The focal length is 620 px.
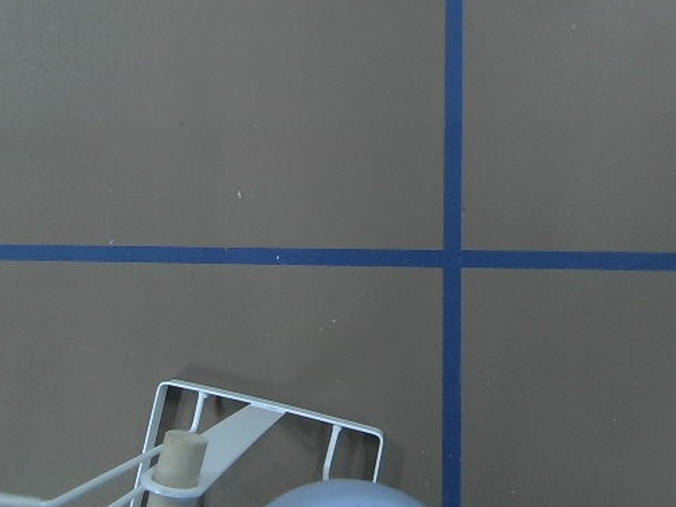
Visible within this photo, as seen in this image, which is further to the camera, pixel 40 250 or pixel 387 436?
pixel 40 250

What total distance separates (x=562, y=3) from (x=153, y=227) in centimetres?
27.1

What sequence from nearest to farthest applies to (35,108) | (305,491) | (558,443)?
1. (305,491)
2. (558,443)
3. (35,108)

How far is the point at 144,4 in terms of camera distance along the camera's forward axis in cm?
38.8

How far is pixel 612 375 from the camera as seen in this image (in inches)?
13.44

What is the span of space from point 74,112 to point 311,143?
0.501 ft

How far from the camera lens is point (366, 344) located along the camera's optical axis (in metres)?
0.355

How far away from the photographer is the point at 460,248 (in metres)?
0.356

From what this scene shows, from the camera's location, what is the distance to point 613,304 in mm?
345

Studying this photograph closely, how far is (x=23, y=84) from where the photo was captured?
391 millimetres

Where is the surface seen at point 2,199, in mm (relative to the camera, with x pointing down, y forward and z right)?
(-34, 385, -213)

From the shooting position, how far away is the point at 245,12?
0.381 metres

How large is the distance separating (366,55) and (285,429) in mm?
223

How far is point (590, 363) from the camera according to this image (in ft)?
1.126

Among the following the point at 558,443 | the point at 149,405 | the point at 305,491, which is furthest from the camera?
the point at 149,405

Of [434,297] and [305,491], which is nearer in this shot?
[305,491]

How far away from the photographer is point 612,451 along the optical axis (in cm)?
33.8

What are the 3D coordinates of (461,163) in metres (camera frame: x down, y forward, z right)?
(-0.051, 0.361, 0.070)

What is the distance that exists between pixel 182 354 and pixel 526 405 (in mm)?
197

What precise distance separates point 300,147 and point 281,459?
0.181 m

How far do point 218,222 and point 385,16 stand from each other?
0.515 ft

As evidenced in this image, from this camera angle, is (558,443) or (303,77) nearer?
(558,443)

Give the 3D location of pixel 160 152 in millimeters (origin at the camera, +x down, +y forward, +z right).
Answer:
(-62, 378, -109)
